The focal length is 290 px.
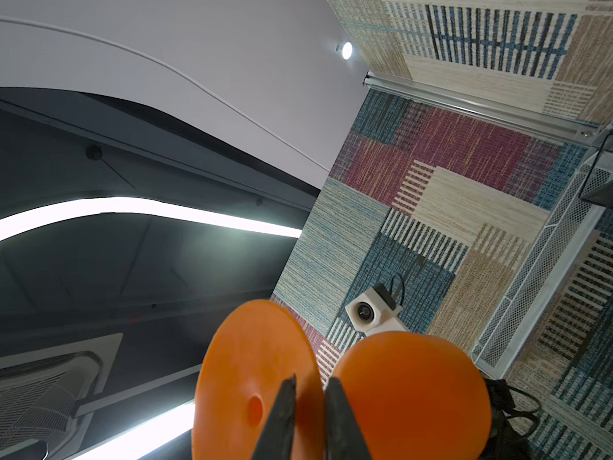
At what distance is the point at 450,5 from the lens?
1.516 ft

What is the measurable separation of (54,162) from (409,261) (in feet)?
7.600

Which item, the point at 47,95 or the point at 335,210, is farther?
the point at 47,95

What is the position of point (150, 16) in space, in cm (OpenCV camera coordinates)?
(-70.0, -89.3, 129.9)

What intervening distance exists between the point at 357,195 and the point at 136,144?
1724 mm

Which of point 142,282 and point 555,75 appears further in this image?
point 142,282

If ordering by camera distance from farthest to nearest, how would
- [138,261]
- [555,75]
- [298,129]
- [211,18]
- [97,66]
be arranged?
[138,261] > [298,129] > [211,18] > [97,66] > [555,75]

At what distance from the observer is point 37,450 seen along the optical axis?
0.486 meters

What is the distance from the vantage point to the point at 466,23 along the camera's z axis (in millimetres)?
484

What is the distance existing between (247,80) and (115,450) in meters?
1.777

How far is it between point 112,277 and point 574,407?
9.810ft

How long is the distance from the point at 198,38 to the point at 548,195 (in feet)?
5.341

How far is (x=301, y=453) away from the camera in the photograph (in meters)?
0.085

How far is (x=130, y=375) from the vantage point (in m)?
2.455

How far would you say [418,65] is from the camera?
67.5 cm

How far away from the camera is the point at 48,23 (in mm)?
1076

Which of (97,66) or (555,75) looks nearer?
(555,75)

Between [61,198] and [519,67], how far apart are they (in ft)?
5.792

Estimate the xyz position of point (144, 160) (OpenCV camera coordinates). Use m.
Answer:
(-1.289, -0.518, 2.330)

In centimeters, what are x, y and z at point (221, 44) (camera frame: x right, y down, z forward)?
(-46.9, -95.7, 159.7)

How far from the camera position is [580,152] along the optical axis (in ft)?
2.025

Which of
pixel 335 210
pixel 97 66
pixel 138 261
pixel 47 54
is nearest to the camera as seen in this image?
pixel 335 210

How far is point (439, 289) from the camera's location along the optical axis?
72.3cm
